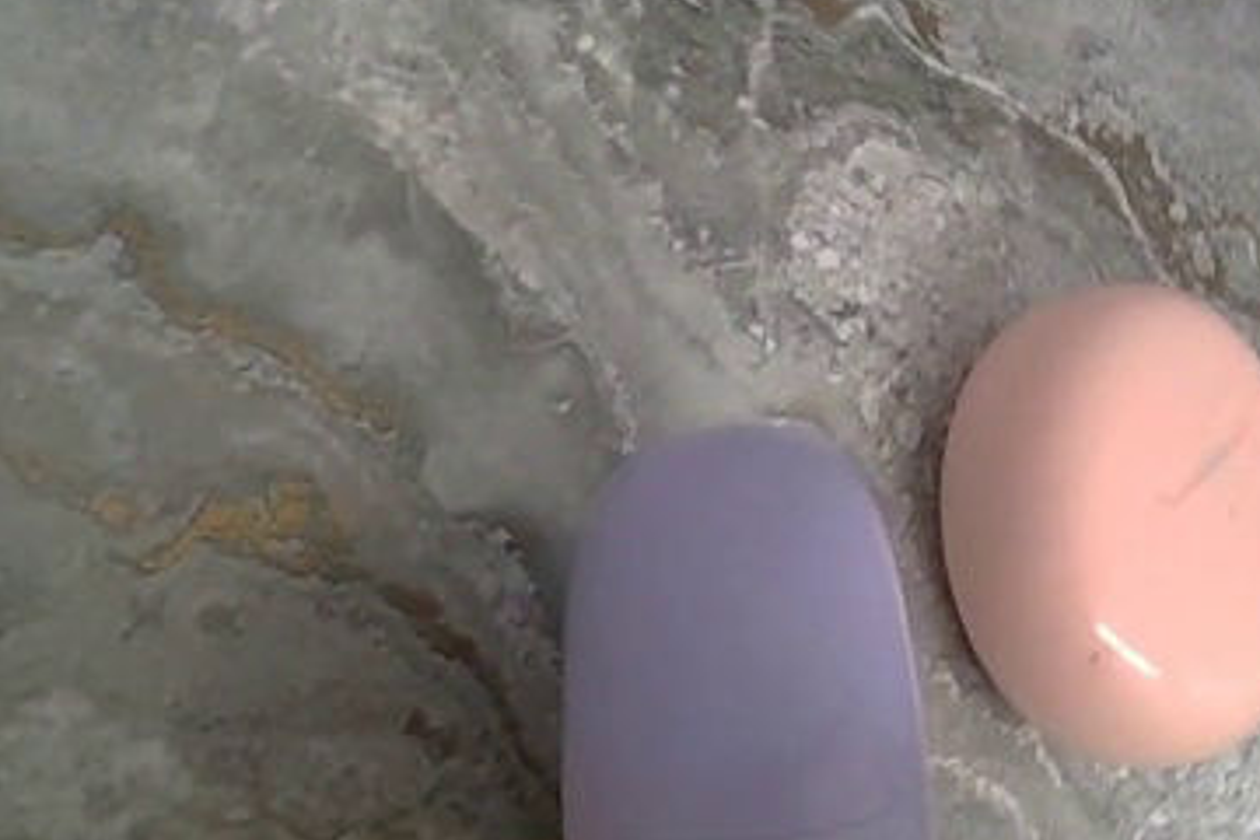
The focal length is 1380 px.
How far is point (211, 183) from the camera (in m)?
0.096
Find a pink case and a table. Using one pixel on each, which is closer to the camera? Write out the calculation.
Pink case: pixel (1132, 516), depth ≈ 12.9 cm
Table: pixel (26, 113), depth ≈ 8.9 cm
Compare the depths: 8.9 < 12.9
Closer to the camera: table
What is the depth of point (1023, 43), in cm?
16.2
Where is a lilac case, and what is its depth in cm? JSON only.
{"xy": [750, 708], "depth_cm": 6.9}
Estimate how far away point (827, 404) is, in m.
0.132
